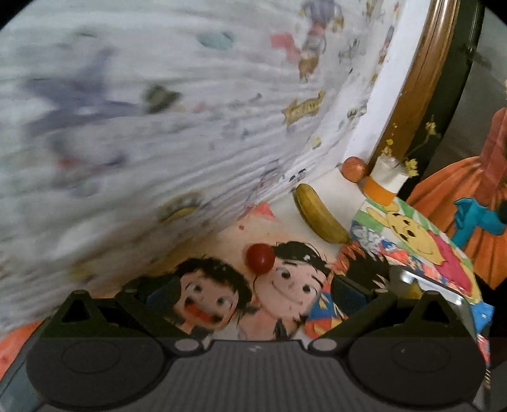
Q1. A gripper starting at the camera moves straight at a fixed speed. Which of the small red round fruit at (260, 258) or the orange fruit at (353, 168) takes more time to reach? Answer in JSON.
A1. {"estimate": "the orange fruit"}

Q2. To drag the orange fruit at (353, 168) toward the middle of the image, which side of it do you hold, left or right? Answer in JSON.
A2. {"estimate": "left"}

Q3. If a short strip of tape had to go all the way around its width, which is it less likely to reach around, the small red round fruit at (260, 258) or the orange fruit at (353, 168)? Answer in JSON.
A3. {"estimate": "the orange fruit"}

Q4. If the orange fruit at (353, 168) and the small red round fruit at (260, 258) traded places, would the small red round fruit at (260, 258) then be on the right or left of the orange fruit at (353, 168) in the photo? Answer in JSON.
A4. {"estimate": "right"}

